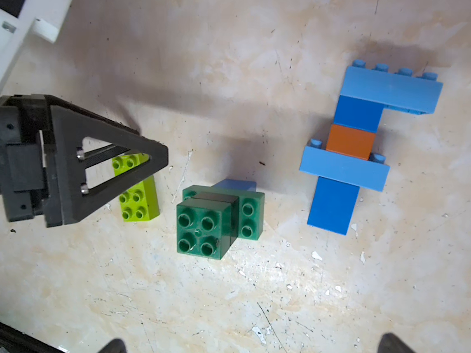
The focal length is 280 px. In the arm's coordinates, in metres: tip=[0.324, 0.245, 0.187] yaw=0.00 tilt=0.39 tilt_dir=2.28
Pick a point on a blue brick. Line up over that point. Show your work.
Blue brick: at (336, 166)
Spot straight below the gripper: (301, 220)
Offset right in the picture ≈ 0.027 m
Offset up in the picture ≈ 0.050 m
Picture right, in the arm's axes = (cos(yaw), sin(yaw)) = (cos(0.00), sin(0.00)) = (1.000, 0.000)
Picture up, in the arm's axes = (-sin(yaw), cos(yaw)) = (0.000, 1.000)
Move = offset right * picture right + offset up * picture up = 0.027 * (1.000, 0.000) + 0.050 * (0.000, 1.000) = (0.027, 0.050) m
Goal = tip + move = (0.324, 0.245) + (0.027, 0.050) = (0.351, 0.295) m
Length of the move = sqrt(0.027^2 + 0.050^2) = 0.057 m
Lined up before moving (within 0.02 m)? 0.057 >= 0.02, so no
